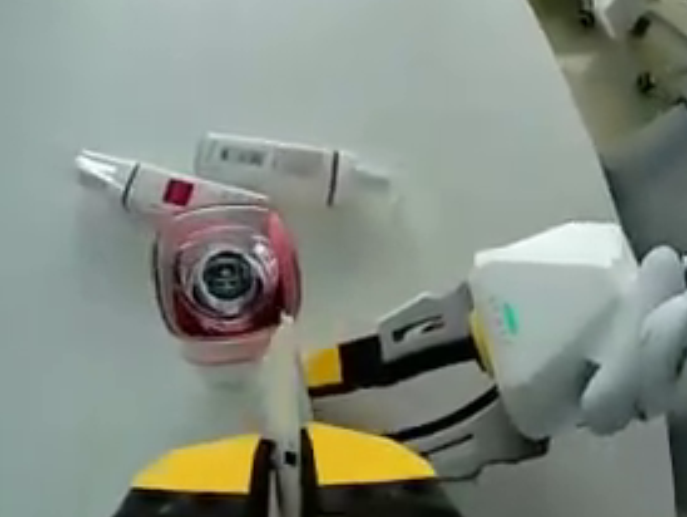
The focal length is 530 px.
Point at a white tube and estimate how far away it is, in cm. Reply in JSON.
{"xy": [299, 174], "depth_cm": 30.8}
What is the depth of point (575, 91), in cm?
139.0
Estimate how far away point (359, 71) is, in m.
0.378
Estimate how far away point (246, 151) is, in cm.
30.9
